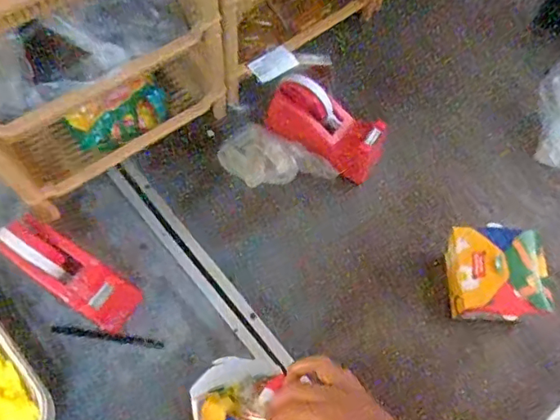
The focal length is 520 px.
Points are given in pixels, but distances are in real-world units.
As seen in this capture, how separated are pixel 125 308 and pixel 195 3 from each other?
36.0cm

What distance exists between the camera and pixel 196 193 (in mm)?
699

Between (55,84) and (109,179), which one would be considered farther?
(109,179)

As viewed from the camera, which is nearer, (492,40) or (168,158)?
(168,158)

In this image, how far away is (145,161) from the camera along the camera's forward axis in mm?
717

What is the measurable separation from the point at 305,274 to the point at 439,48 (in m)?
0.435

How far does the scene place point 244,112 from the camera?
732 mm

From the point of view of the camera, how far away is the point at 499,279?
59.5 cm

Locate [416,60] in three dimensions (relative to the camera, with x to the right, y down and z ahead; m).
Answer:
(0.216, -0.236, 0.829)

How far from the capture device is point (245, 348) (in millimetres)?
629

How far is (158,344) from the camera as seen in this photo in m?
0.623

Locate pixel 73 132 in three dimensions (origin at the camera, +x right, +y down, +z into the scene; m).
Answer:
(-0.270, -0.101, 0.682)

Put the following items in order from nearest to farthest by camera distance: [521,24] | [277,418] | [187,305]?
[277,418]
[187,305]
[521,24]

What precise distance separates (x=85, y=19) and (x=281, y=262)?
1.158 feet

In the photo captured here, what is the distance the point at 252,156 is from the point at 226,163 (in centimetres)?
3.8

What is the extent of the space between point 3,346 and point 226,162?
1.135ft

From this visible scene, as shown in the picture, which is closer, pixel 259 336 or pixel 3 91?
pixel 3 91

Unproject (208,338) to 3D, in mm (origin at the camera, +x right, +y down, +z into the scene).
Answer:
(-87, 156, 633)

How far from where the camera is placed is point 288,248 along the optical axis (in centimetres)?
66.7

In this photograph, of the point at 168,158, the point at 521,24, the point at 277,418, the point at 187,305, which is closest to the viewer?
the point at 277,418

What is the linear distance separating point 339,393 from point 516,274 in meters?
0.252

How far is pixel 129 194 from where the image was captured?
695 mm

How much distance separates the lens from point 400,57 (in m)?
0.825
